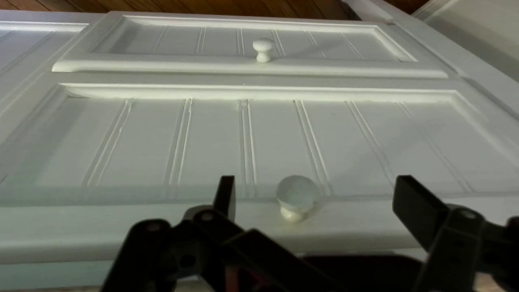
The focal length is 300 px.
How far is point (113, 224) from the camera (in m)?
0.176
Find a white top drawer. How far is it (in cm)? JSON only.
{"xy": [227, 141], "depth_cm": 25.2}
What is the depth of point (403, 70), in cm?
35.9
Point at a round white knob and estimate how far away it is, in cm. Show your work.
Location: (298, 196)
Endpoints: (280, 212), (312, 180)
Apparent size = √((312 - 280)² + (212 - 180)²) = 45 px
Real size ≈ 2.8 cm
Depth = focal length × real size / apparent size = 300 × 2.8 / 45 = 18.7 cm
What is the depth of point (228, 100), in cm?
30.1
